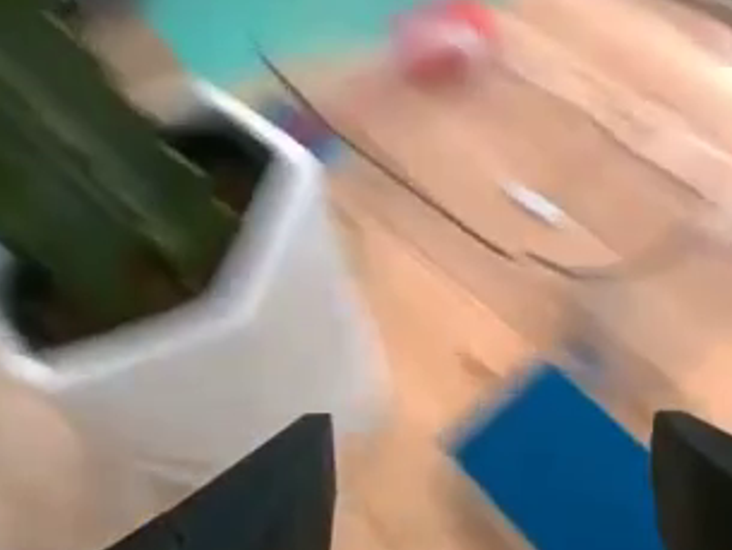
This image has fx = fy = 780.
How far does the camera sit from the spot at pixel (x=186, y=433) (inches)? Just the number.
12.5
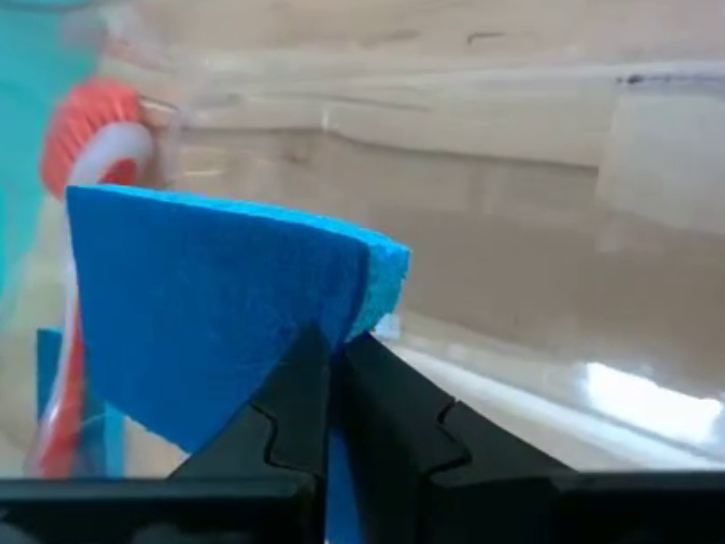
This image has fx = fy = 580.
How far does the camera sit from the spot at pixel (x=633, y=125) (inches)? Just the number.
6.7
